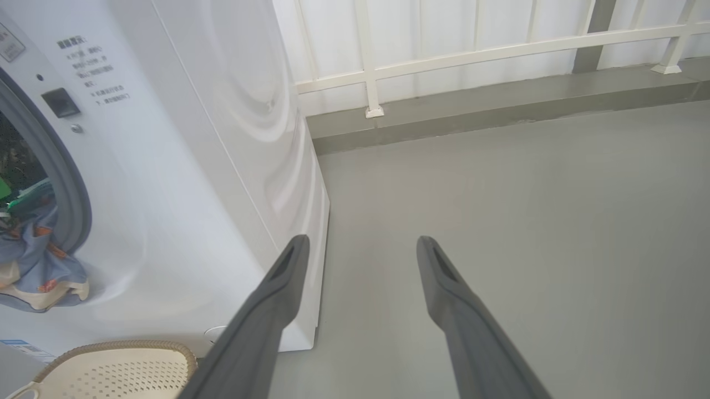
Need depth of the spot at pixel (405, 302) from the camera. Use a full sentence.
The range from the camera to the spot at pixel (405, 302) is 47.7 cm.
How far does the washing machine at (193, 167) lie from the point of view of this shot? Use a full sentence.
Measured from the camera, the washing machine at (193, 167) is 22.1 cm away.
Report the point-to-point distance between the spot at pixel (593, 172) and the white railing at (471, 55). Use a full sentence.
The straight-line distance between the spot at pixel (593, 172) and the white railing at (471, 55) is 53.2 cm.
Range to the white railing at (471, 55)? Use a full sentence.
Relative to the camera, the white railing at (471, 55) sits at a depth of 91.1 cm.
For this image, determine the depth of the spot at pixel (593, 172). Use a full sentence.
The image puts the spot at pixel (593, 172) at a depth of 64.9 cm.
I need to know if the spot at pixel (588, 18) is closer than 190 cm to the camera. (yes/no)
Yes
